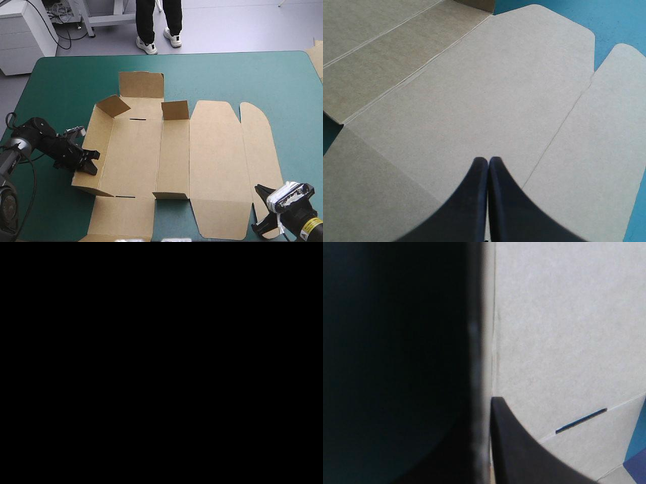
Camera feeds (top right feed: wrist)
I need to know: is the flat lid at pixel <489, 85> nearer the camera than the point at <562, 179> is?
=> No.
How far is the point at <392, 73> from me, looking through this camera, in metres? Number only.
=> 0.323
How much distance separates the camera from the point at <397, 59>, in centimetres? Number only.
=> 33.9
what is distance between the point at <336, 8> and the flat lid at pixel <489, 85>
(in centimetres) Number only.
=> 27.9
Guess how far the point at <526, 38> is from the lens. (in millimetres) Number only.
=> 398
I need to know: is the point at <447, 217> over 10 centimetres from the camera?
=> No.
